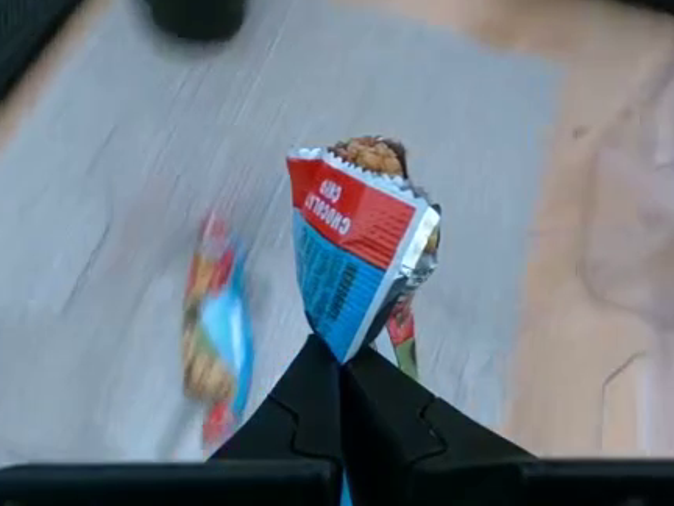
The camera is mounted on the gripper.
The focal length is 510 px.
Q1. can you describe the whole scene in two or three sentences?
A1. a black gripper holds up a red and blue snack wrapper with silvery edges, and a bit of another red and green one shows behind it. a blurry red and blue wrapper lies on a grey patch of a light wood-coloured surface to the left. there's a dark round object near the top and something see-through over on the right.

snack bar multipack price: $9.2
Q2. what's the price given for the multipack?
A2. $9.2

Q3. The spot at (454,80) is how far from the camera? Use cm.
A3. 42.1cm

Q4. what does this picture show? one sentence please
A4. a black gripper is holding a red and blue snack wrapper above a grey and light wood surface, with another similar wrapper lying below.

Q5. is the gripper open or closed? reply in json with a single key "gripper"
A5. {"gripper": "closed"}

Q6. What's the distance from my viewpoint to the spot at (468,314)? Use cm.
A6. 33.2cm

